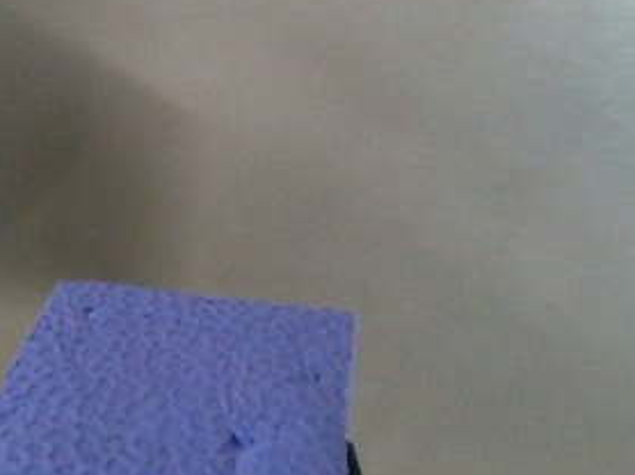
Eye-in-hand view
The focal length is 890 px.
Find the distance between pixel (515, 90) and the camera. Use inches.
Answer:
Looking through the camera, pixel (515, 90) is about 8.9 inches away.
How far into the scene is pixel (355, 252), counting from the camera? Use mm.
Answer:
From the viewpoint of this photo, pixel (355, 252) is 247 millimetres away.
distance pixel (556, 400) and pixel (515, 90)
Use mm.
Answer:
A straight line from pixel (556, 400) to pixel (515, 90) would be 101 millimetres long.
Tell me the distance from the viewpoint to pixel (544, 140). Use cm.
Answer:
From where the picture was taken, pixel (544, 140) is about 23.4 centimetres away.
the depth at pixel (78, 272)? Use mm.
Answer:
In this image, the depth of pixel (78, 272) is roughly 244 millimetres.
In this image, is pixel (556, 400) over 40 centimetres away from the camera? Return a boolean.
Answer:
False
